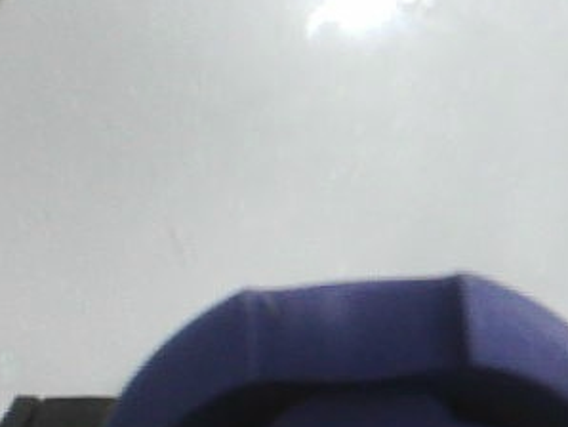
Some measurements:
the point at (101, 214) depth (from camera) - 26.9 cm
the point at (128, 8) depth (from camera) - 27.1 cm
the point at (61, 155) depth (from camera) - 27.0 cm
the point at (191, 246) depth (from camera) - 26.7 cm
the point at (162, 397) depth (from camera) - 7.5 cm
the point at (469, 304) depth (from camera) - 7.5 cm
